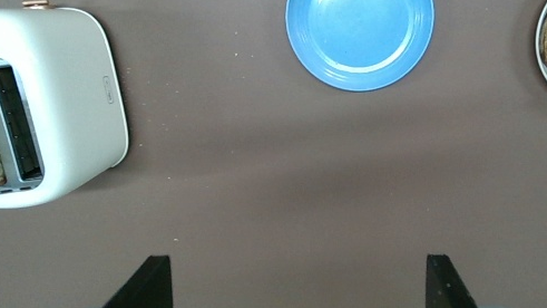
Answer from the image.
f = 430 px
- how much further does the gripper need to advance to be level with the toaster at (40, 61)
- Depth-wise, along the approach, the toaster at (40, 61) lies in front of the fingers by 307 millimeters.
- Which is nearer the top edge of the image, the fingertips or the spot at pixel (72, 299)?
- The fingertips are nearer the top of the image than the spot at pixel (72, 299).
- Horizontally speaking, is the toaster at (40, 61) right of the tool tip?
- nope
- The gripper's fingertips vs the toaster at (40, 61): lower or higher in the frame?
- The gripper's fingertips are lower in the frame.
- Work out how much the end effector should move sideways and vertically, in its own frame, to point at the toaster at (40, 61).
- To line the gripper up with the toaster at (40, 61) in its own frame, it should move 301 millimeters to the left and 78 millimeters up.
